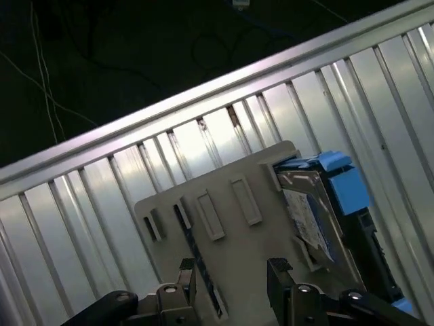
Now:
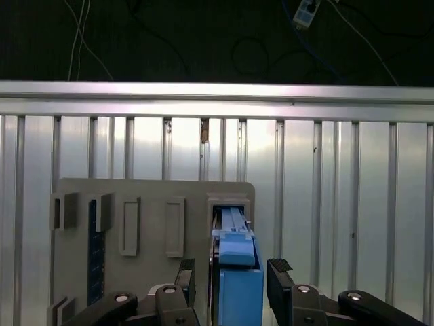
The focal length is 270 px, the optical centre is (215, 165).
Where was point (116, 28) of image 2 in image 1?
[80, 78]
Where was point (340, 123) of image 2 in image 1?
[334, 64]
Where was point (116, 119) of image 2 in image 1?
[158, 137]
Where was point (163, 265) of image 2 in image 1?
[249, 234]
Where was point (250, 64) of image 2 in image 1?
[213, 59]
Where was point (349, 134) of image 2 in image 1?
[346, 69]
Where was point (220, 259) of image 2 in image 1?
[327, 169]
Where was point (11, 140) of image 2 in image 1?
[81, 191]
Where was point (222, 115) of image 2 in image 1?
[242, 96]
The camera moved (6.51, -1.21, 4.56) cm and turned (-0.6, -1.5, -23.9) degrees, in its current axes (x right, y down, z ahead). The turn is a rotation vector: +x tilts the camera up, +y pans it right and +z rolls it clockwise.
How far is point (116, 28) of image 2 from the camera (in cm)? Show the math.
In image 1: (80, 78)
Lens distortion: small
With the camera's turn undone = (80, 78) rotated by (0.6, 1.5, 23.9) degrees = (135, 30)
Disparity in x = 135 - 116 = 19 px
Pixels from centre = 135 - 215 = -80 px
Depth = (focal length · move right - pixels from centre · move ahead) / disparity = (270 · 6.51 - (-80) · 4.56) / 19 = (1757.7 - (-364.8)) / 19 = 2122.5 / 19 = 111.7 cm
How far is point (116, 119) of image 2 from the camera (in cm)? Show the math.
In image 1: (158, 137)
Lens distortion: small
With the camera's turn undone = (158, 137) rotated by (0.6, 1.5, 23.9) degrees = (182, 115)
Disparity in x = 182 - 116 = 66 px
Pixels from centre = 182 - 215 = -33 px
Depth = (focal length · move right - pixels from centre · move ahead) / disparity = (270 · 6.51 - (-33) · 4.56) / 66 = (1757.7 - (-150.48)) / 66 = 1908.18 / 66 = 28.9 cm
